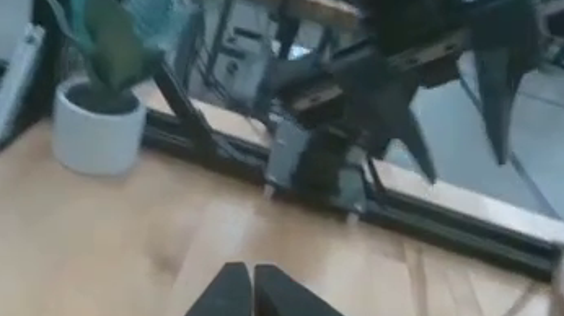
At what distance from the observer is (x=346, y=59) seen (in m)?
0.322

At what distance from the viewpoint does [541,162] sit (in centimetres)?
358.8

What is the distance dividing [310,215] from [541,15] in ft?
1.250

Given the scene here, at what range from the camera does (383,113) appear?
31.3cm

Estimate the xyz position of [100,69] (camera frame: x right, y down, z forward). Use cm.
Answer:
(-18.6, -9.1, 52.6)

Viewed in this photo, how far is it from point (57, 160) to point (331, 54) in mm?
369

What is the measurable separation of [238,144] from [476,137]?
3291mm

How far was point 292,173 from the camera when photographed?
657mm

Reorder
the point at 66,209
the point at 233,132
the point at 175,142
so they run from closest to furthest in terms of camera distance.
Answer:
1. the point at 66,209
2. the point at 175,142
3. the point at 233,132

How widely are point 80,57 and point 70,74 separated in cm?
10.1

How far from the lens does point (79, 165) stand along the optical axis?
21.94 inches

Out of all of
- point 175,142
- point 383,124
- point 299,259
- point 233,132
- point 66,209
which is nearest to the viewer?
point 383,124

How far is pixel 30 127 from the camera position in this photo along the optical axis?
0.605 m

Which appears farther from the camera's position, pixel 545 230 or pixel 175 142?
pixel 545 230

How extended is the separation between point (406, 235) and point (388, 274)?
97 mm

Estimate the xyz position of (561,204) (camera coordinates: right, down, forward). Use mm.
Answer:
(1492, 264, 3107)

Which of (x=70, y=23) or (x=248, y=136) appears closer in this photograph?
(x=70, y=23)

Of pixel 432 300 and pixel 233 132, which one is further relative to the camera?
pixel 233 132

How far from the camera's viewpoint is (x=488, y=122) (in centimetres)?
28.6

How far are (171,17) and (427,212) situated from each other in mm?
410

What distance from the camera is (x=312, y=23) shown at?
73.46 inches

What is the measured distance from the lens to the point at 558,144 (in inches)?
157.49

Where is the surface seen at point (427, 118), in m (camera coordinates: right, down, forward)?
(0.949, -0.254, 3.756)
